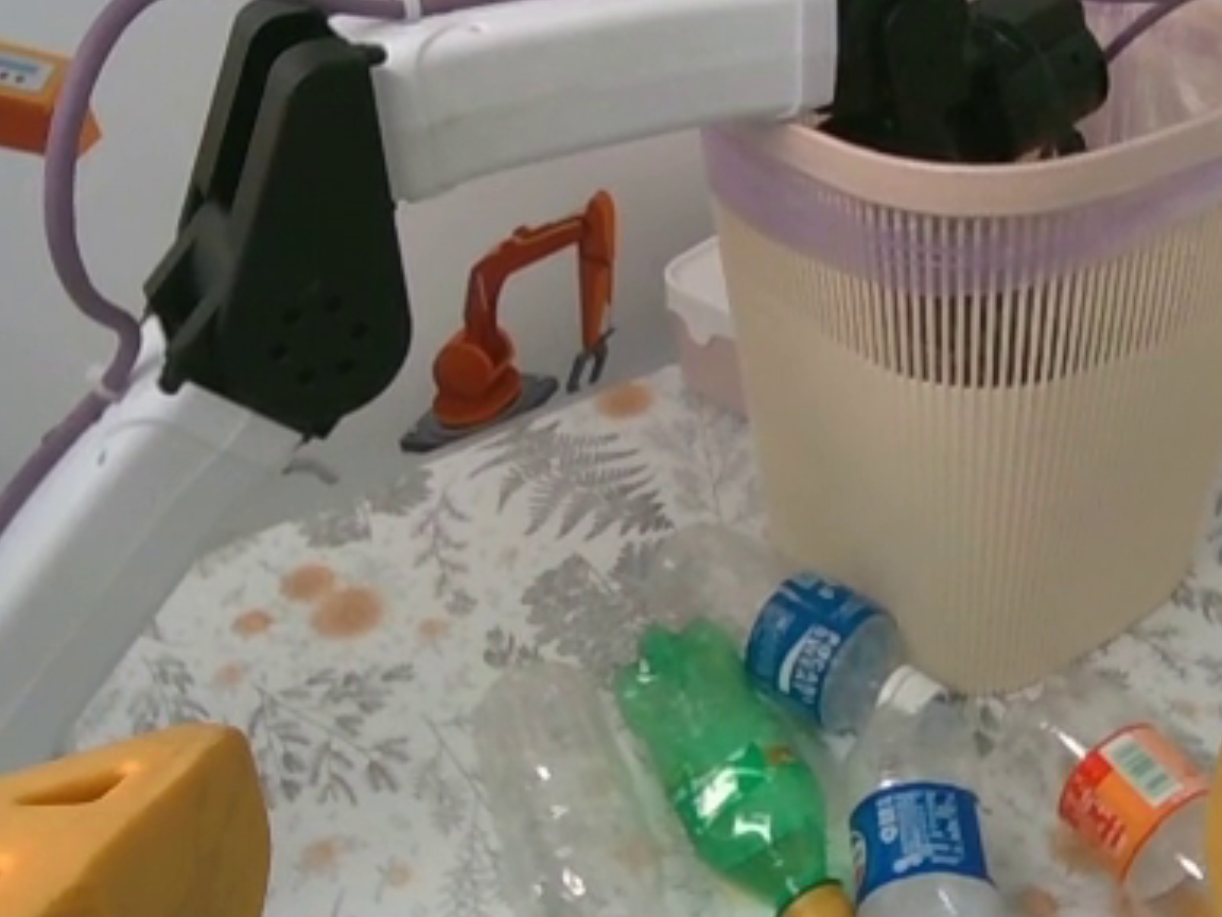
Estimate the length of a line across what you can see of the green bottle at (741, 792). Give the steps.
Real size ≈ 5.7 cm
Edges: (684, 823), (802, 759)
Apparent size = sqrt((802 - 684)^2 + (823 - 759)^2) = 134 px
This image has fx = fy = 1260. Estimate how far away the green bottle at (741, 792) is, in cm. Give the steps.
Depth = focal length * real size / apparent size = 1260 * 5.7 / 134 = 53.6 cm
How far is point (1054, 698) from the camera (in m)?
0.62
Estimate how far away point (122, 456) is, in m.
0.41
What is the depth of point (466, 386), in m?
0.91
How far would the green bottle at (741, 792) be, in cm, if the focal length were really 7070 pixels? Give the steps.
Depth = focal length * real size / apparent size = 7070 * 5.7 / 134 = 300.7 cm
